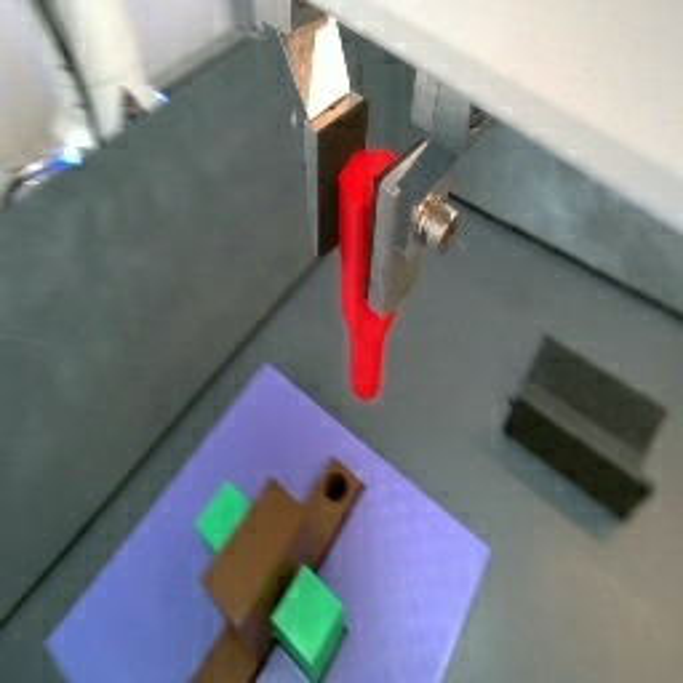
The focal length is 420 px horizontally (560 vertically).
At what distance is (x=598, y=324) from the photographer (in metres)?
0.491

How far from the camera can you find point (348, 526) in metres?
0.326

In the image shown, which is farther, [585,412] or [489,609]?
[585,412]

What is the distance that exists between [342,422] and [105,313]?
24.6 cm

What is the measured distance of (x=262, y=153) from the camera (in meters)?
0.504

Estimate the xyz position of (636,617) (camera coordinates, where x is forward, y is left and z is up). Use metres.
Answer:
(0.338, -0.247, -0.167)

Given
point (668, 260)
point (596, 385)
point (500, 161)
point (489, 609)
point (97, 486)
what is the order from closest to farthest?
point (489, 609), point (97, 486), point (596, 385), point (668, 260), point (500, 161)

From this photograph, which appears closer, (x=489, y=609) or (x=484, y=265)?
(x=489, y=609)

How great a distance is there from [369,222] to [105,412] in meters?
0.354

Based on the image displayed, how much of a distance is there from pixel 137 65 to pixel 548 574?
0.609m

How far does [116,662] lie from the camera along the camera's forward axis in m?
0.283

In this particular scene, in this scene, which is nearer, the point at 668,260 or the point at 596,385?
the point at 596,385

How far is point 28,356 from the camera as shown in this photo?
1.173 feet

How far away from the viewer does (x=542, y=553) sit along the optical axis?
1.195ft

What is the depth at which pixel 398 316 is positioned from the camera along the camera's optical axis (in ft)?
1.650

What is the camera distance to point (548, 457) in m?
0.400

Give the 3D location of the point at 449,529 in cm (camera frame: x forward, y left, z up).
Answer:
(32.3, -9.0, -10.8)

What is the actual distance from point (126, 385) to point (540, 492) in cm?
40.5

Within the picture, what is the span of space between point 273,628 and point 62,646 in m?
0.156

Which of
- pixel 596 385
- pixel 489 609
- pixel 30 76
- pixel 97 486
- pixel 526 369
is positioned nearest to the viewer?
pixel 489 609

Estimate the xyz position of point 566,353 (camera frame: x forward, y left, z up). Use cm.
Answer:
(42.6, -24.0, -0.7)

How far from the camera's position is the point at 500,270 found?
21.19 inches
